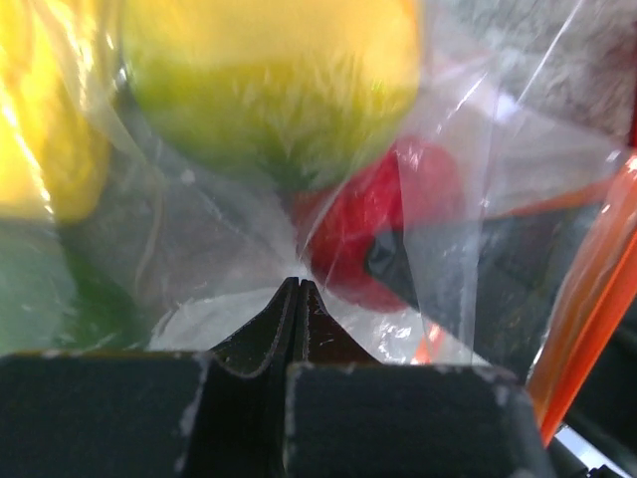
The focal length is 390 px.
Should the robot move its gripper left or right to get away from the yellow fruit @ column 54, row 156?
right

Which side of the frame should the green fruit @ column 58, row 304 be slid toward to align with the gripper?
right

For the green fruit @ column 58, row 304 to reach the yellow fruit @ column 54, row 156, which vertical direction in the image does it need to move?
up

